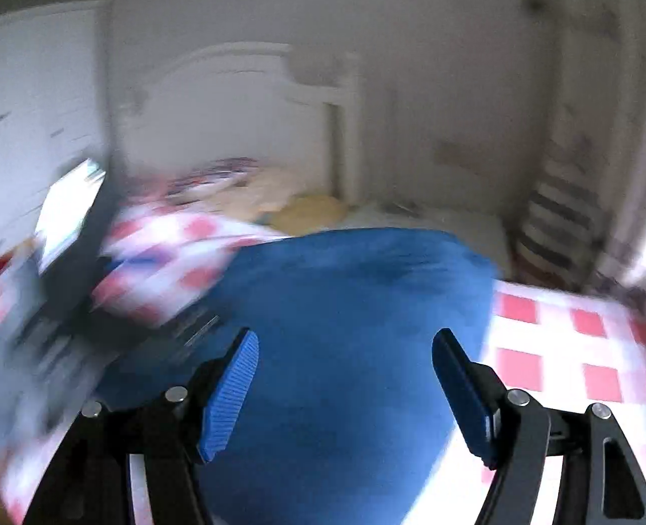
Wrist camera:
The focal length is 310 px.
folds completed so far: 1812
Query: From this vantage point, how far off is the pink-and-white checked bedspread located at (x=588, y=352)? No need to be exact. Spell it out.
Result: Twenty-seven centimetres.
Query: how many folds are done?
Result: 1812 folds
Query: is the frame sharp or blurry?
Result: Blurry, especially on the left
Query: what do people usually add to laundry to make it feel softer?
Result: Fabric softener
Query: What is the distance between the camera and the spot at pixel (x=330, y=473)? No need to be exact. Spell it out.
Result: Fourteen centimetres.
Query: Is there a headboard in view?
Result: Yes, there's a white one at the back.
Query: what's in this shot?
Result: A blurry bedroom view with a large blue cloth on a checked bed, a white headboard behind it and two gripper fingers in front.
